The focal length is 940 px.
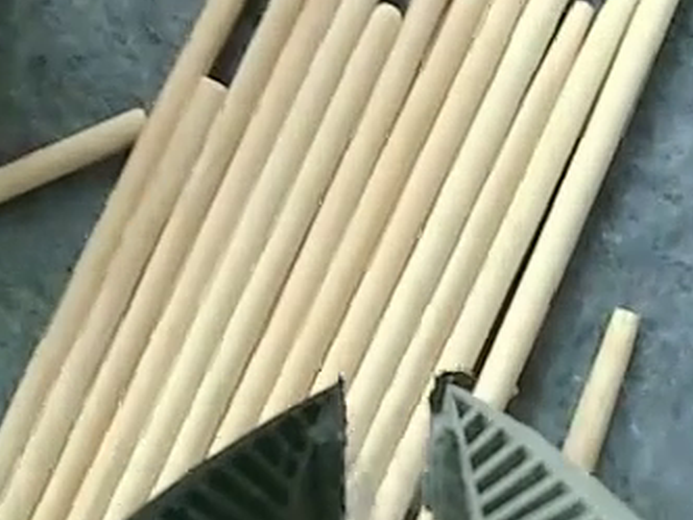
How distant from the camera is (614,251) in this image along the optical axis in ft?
0.495

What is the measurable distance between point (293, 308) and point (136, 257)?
29mm

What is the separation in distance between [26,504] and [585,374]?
97mm

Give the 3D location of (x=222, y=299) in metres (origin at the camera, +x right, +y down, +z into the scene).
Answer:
(-0.021, 0.007, 0.159)

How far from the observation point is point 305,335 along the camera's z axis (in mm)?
156

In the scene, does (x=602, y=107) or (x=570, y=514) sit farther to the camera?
(x=602, y=107)

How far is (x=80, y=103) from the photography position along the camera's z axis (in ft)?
0.559

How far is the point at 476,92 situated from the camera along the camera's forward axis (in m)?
0.154

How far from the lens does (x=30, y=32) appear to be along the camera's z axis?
0.567 ft

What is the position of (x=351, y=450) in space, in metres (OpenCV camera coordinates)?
(0.001, 0.031, 0.154)

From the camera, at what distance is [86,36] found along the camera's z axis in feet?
0.560

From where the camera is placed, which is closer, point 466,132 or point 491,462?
point 491,462

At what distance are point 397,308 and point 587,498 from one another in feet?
0.184

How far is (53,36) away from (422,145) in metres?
0.070

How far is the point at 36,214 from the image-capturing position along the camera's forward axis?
171mm

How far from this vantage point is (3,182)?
168mm

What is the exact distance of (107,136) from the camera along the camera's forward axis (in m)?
0.165

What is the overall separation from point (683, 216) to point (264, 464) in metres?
0.079

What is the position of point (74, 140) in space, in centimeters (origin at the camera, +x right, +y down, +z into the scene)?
(-4.7, -2.1, 16.6)

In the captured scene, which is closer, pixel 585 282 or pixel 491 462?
pixel 491 462

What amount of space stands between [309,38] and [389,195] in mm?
30
